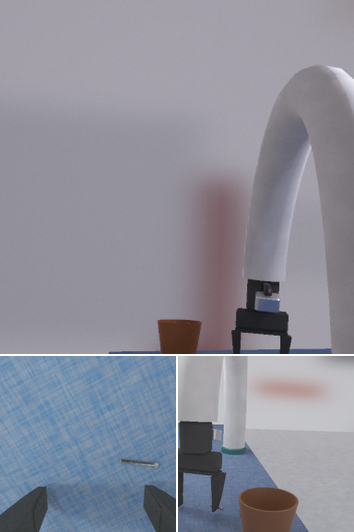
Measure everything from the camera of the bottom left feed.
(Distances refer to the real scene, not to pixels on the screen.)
Question: Please give distance of the point at (x=74, y=463) from the point at (x=149, y=457). Reply in plain English.
Answer: Measured in 3D, the distance from the point at (x=74, y=463) to the point at (x=149, y=457) is 5.4 centimeters.

Question: Calculate the distance from the bolt at (x=140, y=463) to the point at (x=63, y=387). Reply in plain English.
Answer: The Euclidean distance from the bolt at (x=140, y=463) to the point at (x=63, y=387) measures 7.3 centimeters.

Question: The point at (x=37, y=448) — depth? Reply in plain English.
Answer: From the viewpoint of this photo, the point at (x=37, y=448) is 12.7 centimeters away.

